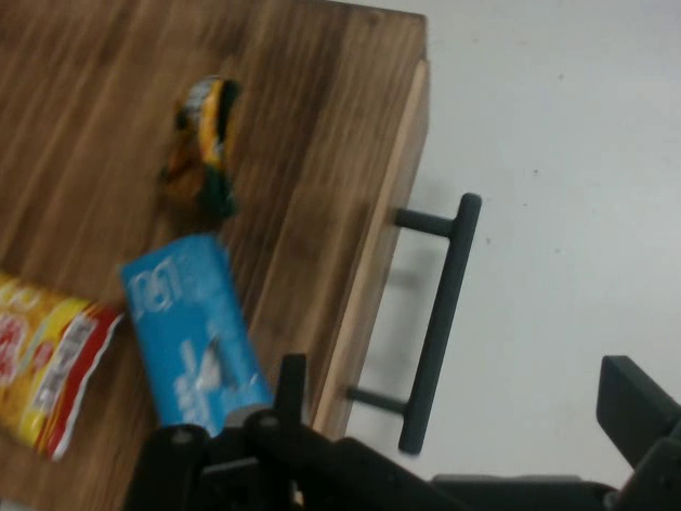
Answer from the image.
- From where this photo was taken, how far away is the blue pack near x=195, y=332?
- 13.3 inches
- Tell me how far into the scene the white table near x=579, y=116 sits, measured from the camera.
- 21.2 inches
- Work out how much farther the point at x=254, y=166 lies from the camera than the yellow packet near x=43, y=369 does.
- 2.2 inches
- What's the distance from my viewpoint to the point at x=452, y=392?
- 19.3 inches
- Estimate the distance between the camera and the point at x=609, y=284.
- 19.6 inches
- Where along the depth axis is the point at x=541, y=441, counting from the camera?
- 18.7 inches
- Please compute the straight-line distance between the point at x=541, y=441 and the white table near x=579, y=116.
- 10.3 inches
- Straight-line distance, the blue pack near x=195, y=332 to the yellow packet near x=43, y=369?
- 3.4 inches
